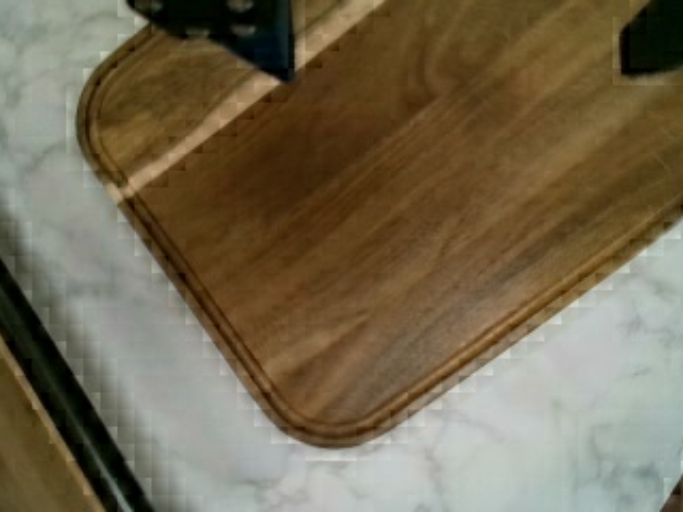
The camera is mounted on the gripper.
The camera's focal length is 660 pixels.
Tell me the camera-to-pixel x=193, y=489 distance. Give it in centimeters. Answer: Close to 42.6cm.
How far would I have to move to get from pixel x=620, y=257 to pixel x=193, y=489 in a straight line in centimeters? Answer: That's roughly 30.6cm.
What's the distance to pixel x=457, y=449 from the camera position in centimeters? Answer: I'd say 41.8cm.
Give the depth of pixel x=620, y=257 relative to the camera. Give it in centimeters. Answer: About 40.9cm.
